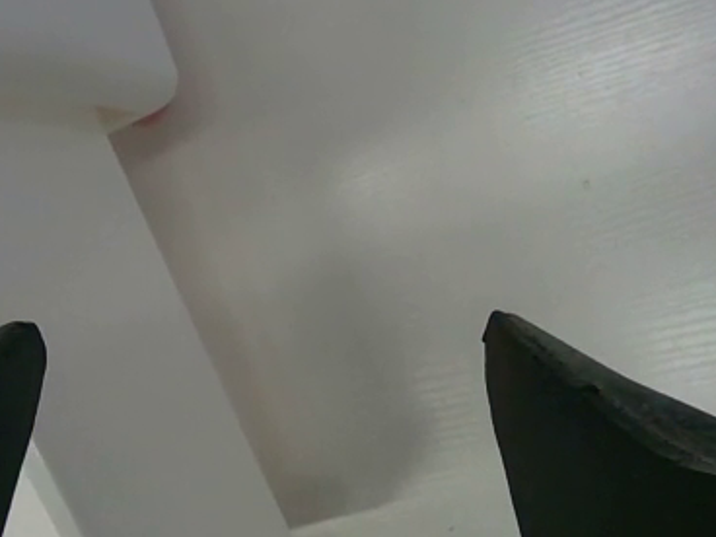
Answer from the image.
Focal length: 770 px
The range from the camera to the counter near (596, 55) is 38.6 cm.
The distance separating the spot at pixel (450, 384) and the counter near (596, 55) is roughly 18.5 cm.
Judging by eye, the spot at pixel (547, 450) is 11.7 cm from the camera.
